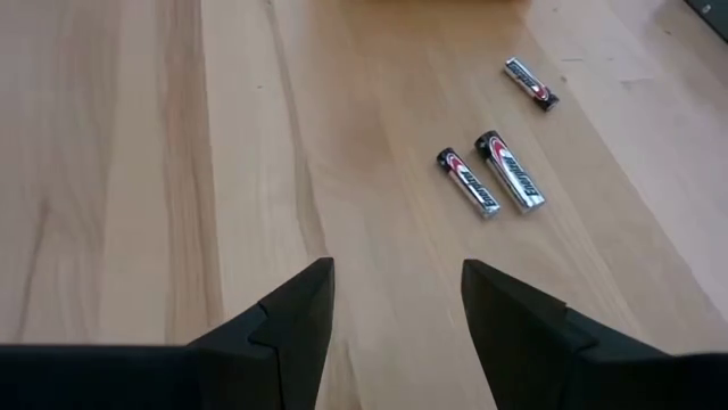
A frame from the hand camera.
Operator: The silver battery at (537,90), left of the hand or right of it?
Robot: Right.
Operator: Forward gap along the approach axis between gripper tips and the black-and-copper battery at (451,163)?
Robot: 95 millimeters.
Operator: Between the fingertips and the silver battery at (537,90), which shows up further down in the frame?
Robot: The fingertips.
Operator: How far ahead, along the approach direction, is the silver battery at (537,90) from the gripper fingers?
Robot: 151 millimeters.
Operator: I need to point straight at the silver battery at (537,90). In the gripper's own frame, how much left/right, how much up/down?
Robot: 100 millimeters right, then 44 millimeters up.
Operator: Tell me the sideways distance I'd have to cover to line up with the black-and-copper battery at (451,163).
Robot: 35 millimeters right.
